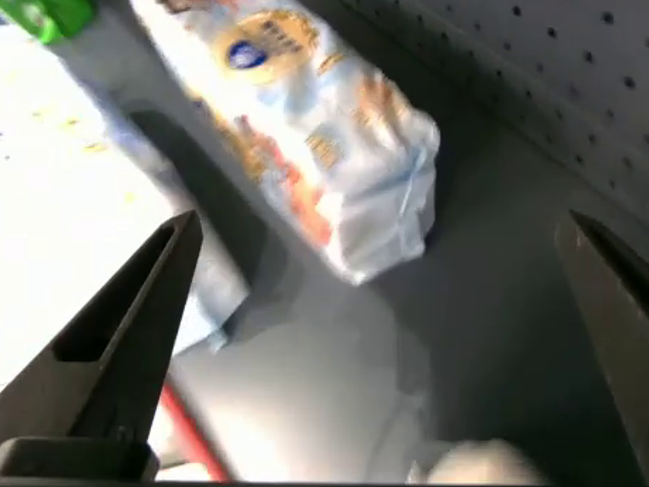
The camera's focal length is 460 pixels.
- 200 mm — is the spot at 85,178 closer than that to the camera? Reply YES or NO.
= NO.
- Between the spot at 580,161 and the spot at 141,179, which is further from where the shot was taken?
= spot at 580,161
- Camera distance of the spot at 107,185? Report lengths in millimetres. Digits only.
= 260
